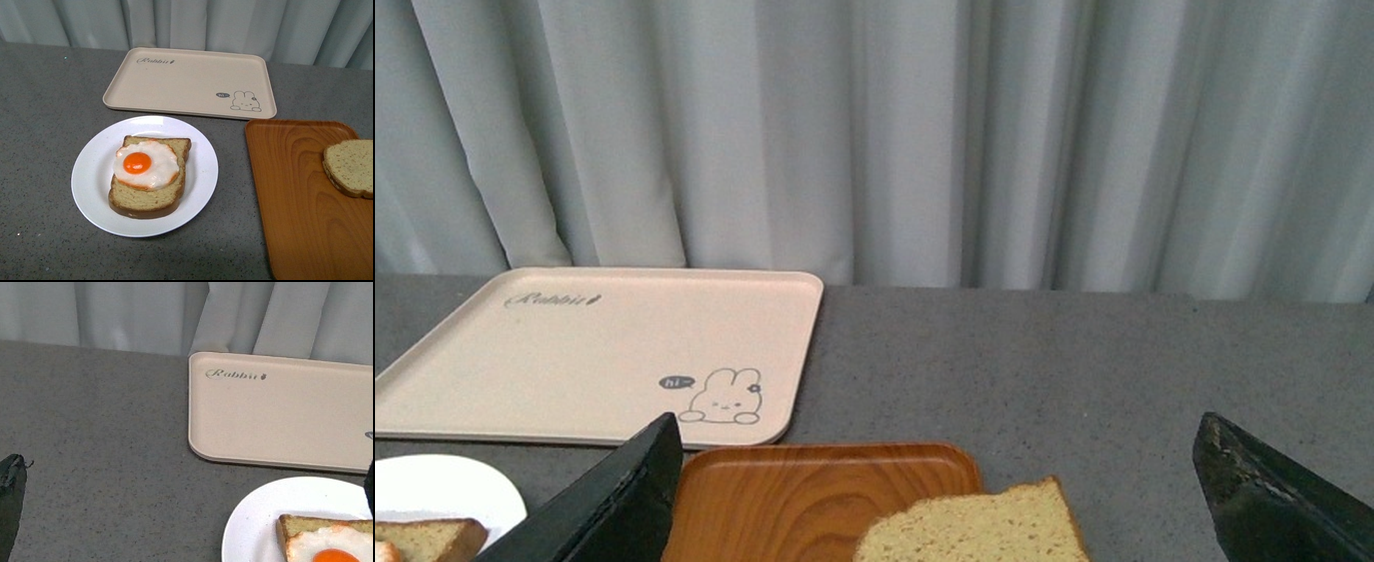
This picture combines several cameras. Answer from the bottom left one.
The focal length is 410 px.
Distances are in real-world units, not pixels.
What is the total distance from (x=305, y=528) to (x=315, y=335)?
39.0cm

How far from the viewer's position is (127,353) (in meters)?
0.712

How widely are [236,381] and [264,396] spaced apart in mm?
55

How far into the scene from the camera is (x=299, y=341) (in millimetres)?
689

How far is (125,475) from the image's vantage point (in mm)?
473

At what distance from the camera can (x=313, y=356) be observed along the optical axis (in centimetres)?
71.8

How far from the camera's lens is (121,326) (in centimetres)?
69.0

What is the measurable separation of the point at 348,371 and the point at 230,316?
0.233m

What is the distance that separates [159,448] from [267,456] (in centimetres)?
13.6

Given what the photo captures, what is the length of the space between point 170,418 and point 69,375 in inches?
7.38

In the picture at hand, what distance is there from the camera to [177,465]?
0.497 metres

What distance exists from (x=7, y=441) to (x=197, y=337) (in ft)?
1.140

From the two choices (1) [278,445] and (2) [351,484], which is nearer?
(2) [351,484]

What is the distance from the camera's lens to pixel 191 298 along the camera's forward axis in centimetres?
65.4

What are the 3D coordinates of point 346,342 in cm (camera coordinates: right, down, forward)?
(26.4, -13.3, 69.5)

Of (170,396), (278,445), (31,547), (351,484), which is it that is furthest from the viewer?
(170,396)

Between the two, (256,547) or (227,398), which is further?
(227,398)

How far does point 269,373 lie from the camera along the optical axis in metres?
0.702

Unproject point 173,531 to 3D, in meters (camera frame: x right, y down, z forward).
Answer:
(-0.014, 0.109, 0.420)

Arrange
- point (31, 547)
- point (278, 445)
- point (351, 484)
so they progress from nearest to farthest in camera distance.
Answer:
1. point (31, 547)
2. point (351, 484)
3. point (278, 445)

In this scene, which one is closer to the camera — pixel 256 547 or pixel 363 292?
pixel 256 547

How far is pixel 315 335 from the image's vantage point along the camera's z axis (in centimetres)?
68.3

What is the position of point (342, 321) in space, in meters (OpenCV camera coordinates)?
(0.250, -0.163, 0.672)
